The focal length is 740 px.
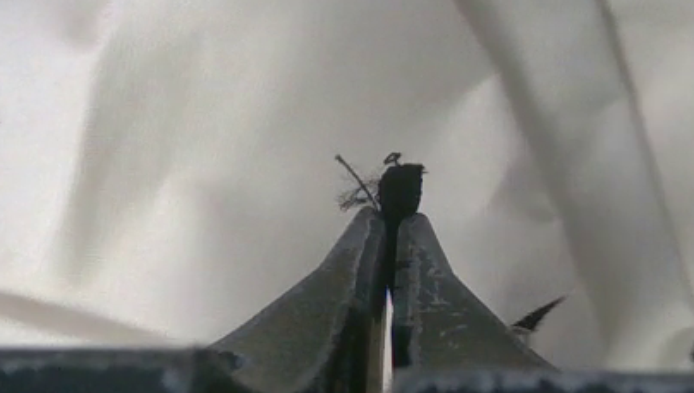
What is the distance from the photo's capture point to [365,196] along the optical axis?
176mm

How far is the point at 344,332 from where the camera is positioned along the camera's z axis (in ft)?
0.286

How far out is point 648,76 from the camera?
167 millimetres

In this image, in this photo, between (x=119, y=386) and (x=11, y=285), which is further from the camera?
(x=11, y=285)

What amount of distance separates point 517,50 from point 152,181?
0.089 meters

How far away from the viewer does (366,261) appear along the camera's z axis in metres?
0.112

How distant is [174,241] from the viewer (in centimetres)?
17.8

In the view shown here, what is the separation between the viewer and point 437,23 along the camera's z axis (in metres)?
0.164

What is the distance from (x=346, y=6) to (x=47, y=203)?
8.2 centimetres

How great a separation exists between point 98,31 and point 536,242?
10.7 cm

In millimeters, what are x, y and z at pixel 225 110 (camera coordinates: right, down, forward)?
(-26, -19, 165)

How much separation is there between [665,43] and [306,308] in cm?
11.6

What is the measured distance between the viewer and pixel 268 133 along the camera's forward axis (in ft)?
0.548

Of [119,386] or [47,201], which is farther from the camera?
[47,201]

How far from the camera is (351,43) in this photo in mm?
161

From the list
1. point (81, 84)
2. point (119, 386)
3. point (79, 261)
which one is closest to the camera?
point (119, 386)

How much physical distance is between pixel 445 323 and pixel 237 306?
0.100 metres

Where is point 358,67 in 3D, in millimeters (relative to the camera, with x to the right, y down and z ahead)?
(3, -29, 163)

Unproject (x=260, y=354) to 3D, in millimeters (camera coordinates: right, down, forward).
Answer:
(-9, 16, 80)

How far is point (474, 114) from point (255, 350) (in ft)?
0.333

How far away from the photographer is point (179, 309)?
0.182 meters

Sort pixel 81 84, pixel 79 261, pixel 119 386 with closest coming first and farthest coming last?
1. pixel 119 386
2. pixel 81 84
3. pixel 79 261
